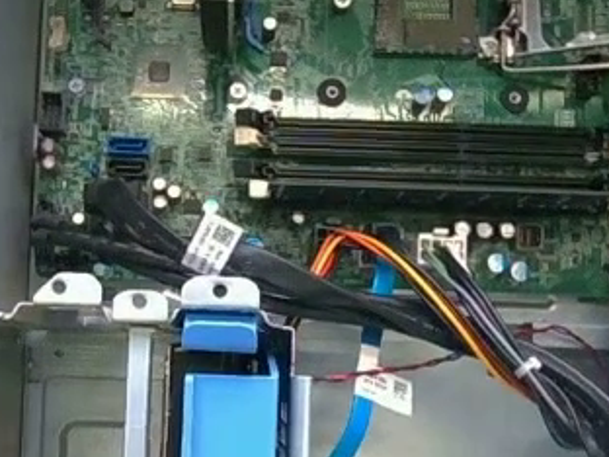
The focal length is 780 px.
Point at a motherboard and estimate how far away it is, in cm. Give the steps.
Location: (276, 6)
Endpoints: (46, 41), (594, 65)
Size in the image = √((594 − 46)² + (65 − 41)²) = 549 px
True size ≈ 22.1 cm
Distance = focal length × true size / size in the image = 780 × 22.1 / 549 = 31.4 cm
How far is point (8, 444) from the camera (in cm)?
30.3
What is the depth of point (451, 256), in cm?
27.9
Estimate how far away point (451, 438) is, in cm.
32.9
